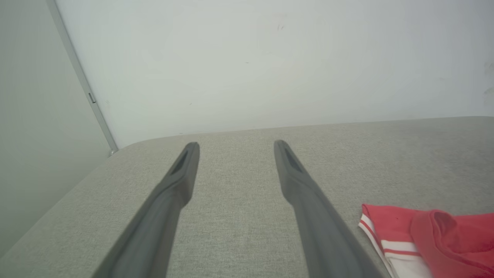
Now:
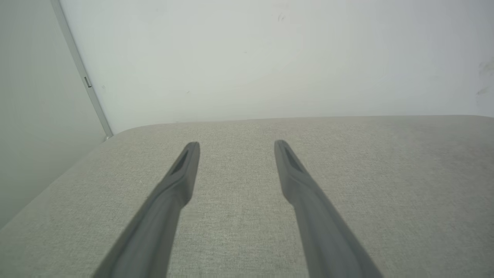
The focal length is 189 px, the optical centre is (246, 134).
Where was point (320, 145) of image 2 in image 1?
[326, 156]
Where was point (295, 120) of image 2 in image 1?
[299, 129]
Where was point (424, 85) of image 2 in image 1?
[429, 88]
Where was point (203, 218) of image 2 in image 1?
[209, 238]
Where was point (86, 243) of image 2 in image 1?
[92, 267]
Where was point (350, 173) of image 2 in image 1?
[358, 185]
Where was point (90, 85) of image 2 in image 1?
[94, 101]
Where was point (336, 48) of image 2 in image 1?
[337, 55]
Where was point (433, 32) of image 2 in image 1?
[435, 34]
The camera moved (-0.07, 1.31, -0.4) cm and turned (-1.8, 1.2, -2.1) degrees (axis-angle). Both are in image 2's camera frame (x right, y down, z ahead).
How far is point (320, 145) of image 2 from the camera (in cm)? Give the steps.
Match in image 1: (326, 156)
Lens distortion: small
Without the rotation = (326, 156) rotated by (1.8, -1.2, 2.1) degrees = (320, 153)
Parallax in y = 153 - 145 = 8 px, too small to triangulate
Depth: about 37.0 cm
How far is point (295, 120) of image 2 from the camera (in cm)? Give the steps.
Match in image 1: (299, 129)
Lens distortion: small
Without the rotation = (299, 129) rotated by (1.8, -1.2, 2.1) degrees = (295, 125)
Parallax in y = 125 - 120 = 5 px, too small to triangulate
Depth: about 49.4 cm
